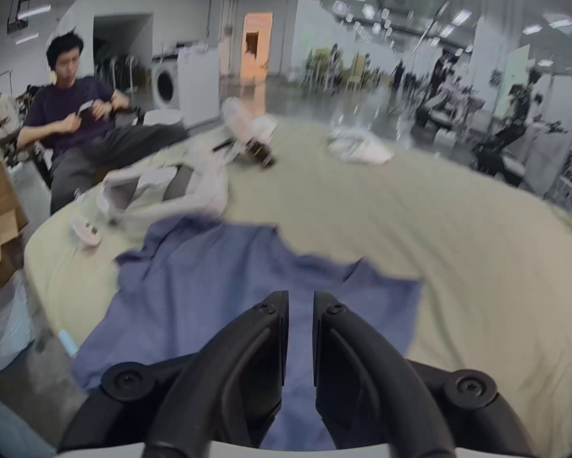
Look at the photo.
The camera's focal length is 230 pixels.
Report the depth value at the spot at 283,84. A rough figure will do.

511 cm

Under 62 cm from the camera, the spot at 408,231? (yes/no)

yes

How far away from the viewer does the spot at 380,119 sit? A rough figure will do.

327 cm

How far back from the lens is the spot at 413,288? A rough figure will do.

32 cm

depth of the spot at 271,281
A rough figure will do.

33 cm

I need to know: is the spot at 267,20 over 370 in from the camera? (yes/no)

no

